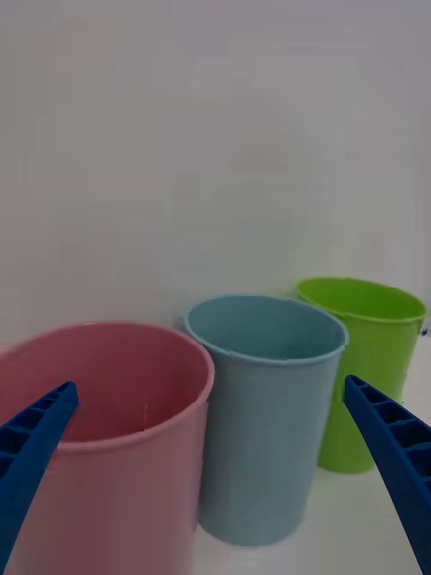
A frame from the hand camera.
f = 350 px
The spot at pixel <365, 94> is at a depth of 487 mm.
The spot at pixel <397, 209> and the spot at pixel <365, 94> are 224 mm apart.
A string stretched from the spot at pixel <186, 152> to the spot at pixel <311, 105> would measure 191 mm.
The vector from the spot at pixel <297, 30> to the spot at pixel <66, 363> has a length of 430 mm.
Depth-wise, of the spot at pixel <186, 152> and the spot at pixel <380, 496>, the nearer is the spot at pixel <186, 152>.
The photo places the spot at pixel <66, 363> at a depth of 317 mm.
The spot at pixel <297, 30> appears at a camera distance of 393 mm.
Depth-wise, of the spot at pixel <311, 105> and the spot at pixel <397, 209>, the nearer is the spot at pixel <311, 105>.
